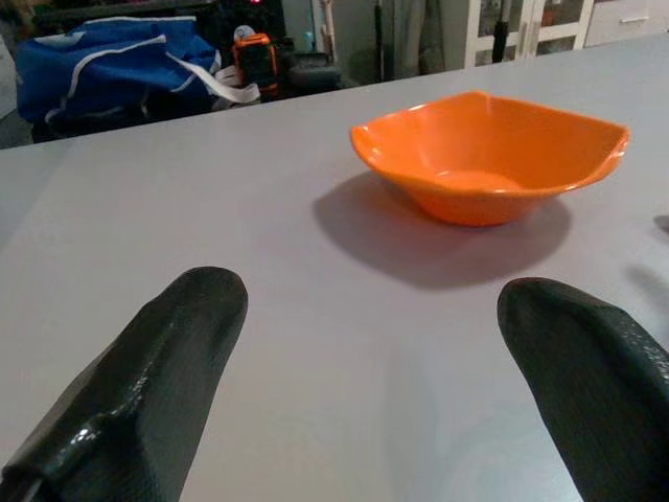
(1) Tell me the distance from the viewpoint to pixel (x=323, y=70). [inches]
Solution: 27.9 in
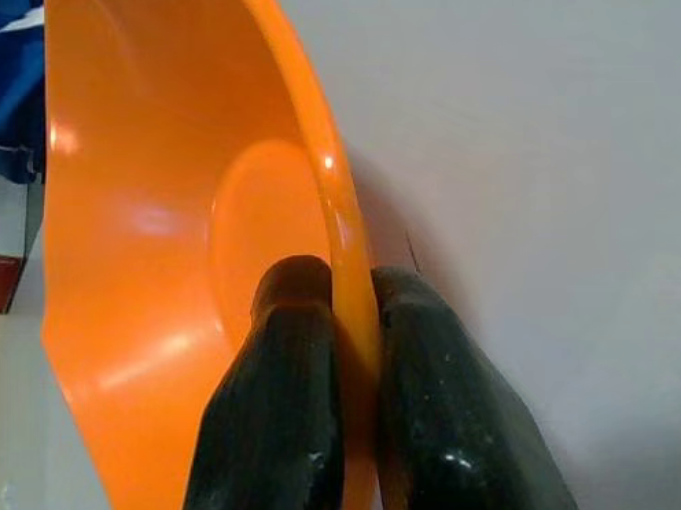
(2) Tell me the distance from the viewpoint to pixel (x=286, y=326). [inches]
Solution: 2.7 in
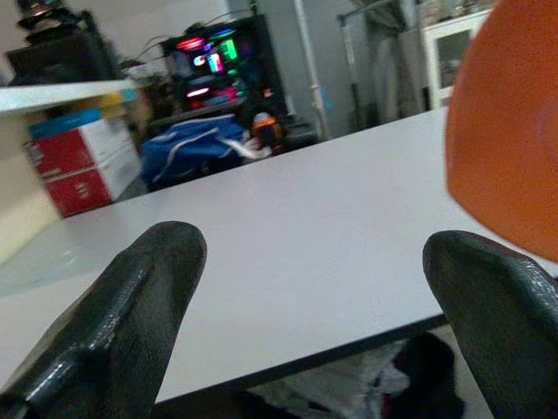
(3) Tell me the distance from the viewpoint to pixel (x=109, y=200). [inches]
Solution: 37.5 in
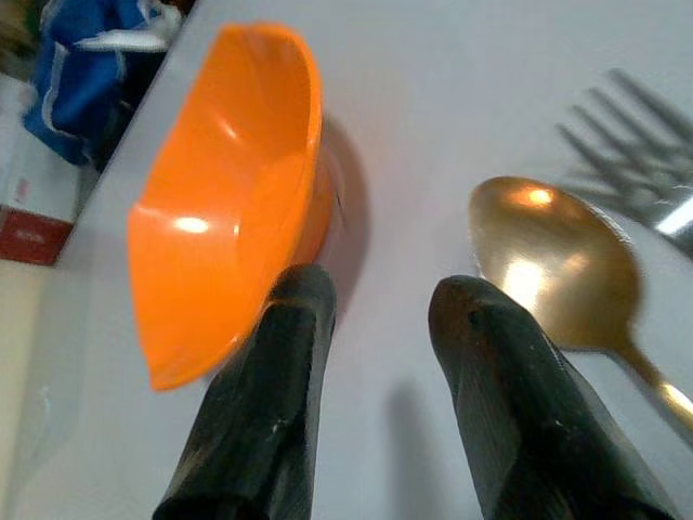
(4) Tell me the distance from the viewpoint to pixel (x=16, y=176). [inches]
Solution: 30.3 in
